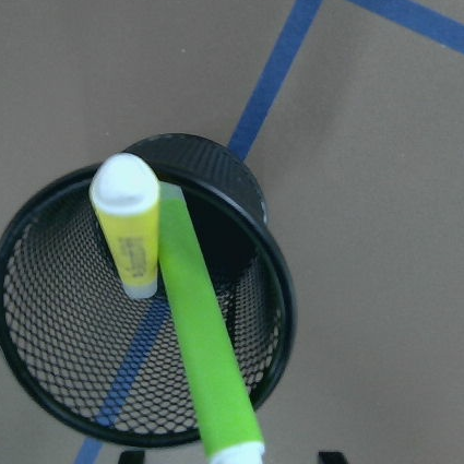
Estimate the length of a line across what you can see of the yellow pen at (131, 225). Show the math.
True size ~ 1.5 cm
Opposite edges: (100, 225), (158, 225)
Apparent size = 158 - 100 = 58 px
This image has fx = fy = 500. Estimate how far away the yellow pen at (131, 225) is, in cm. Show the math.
Depth = focal length * true size / apparent size = 500 * 1.5 / 58 = 12.9 cm
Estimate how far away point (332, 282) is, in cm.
23.7
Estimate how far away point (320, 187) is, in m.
0.23
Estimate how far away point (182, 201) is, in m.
0.17
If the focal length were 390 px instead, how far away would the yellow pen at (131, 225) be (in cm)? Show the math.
Depth = focal length * true size / apparent size = 390 * 1.5 / 58 = 10.1 cm
